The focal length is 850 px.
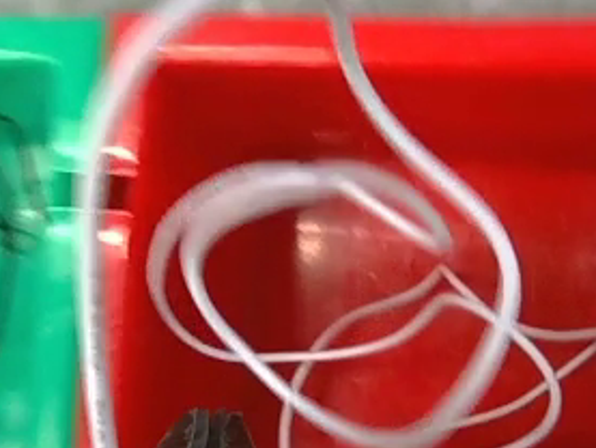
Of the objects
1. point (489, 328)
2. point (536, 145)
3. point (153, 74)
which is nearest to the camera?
point (153, 74)

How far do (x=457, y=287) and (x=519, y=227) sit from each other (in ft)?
0.071

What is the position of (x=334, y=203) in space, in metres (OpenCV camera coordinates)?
(0.009, -0.005, 0.229)

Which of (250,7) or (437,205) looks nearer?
(437,205)

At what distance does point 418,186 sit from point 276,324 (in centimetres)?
5.2

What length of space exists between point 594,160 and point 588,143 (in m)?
0.016

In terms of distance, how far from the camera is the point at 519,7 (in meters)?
0.230

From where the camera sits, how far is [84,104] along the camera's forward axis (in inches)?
6.63

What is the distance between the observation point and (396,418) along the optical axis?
22.2cm

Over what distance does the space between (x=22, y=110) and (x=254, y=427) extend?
10.1cm

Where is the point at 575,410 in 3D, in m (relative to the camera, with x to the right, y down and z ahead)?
(0.070, 0.047, 0.213)

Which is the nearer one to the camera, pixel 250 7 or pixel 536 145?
pixel 536 145

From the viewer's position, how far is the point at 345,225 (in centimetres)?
22.9

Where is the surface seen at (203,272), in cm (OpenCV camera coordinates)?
(-2.2, 1.1, 19.3)

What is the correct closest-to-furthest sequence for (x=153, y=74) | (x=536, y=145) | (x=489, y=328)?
1. (x=153, y=74)
2. (x=536, y=145)
3. (x=489, y=328)

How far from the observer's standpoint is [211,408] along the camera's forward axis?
201 mm

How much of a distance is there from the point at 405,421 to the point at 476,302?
3.6 centimetres

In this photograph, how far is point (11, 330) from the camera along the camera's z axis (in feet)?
0.827

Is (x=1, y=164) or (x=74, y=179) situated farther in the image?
(x=1, y=164)

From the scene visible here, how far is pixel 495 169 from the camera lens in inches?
8.42

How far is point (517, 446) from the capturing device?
214 millimetres

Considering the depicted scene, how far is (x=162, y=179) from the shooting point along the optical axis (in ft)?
0.570

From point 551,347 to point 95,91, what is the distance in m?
0.128
